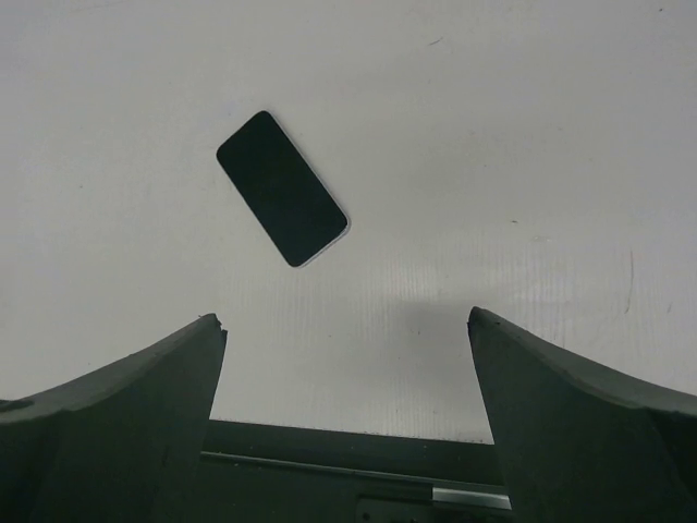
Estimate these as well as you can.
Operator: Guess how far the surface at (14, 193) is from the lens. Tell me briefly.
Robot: 48.4 cm or so.
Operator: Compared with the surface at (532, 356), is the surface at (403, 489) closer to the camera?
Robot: no
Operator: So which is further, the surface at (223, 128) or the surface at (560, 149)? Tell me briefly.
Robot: Probably the surface at (223, 128).
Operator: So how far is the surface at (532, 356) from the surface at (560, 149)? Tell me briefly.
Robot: About 29.6 cm apart.
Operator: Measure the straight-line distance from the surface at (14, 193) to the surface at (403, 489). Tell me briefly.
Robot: approx 52.6 cm
